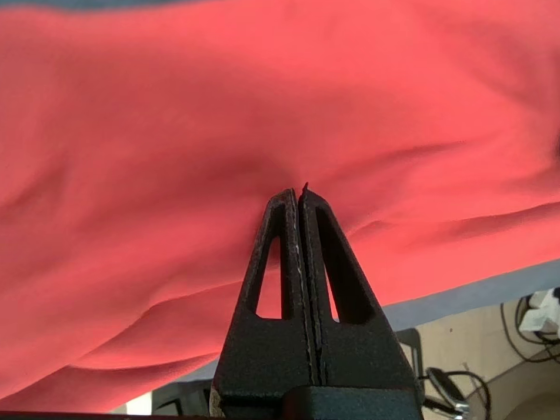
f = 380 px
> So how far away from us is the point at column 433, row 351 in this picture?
911 mm
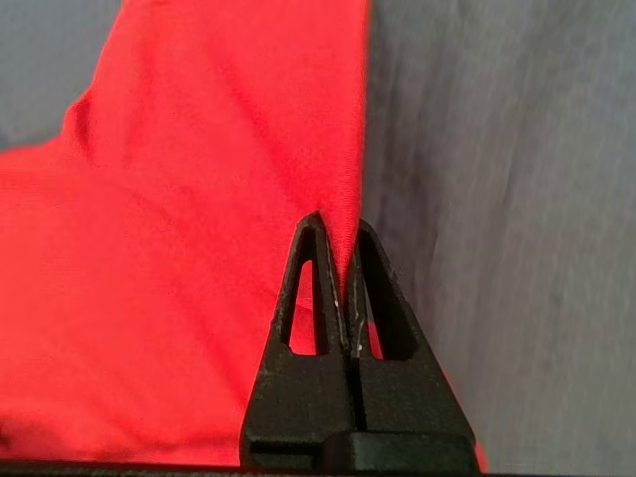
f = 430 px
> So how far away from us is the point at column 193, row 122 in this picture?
184 mm
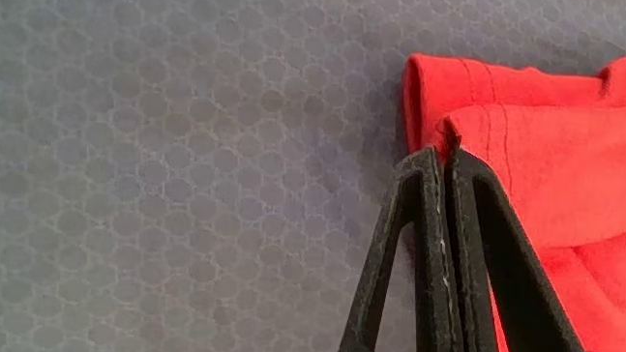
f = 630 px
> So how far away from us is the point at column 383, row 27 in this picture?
203 mm
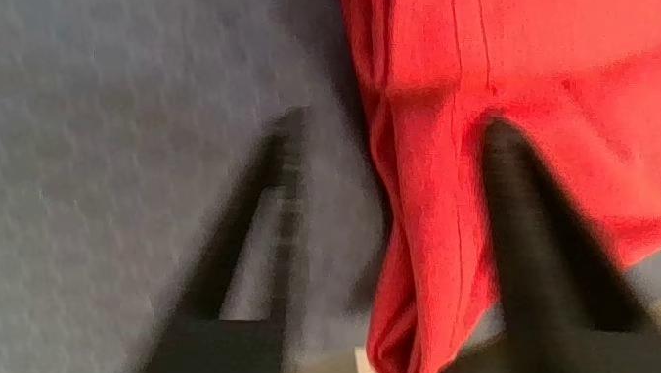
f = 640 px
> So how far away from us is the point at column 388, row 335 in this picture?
155 mm
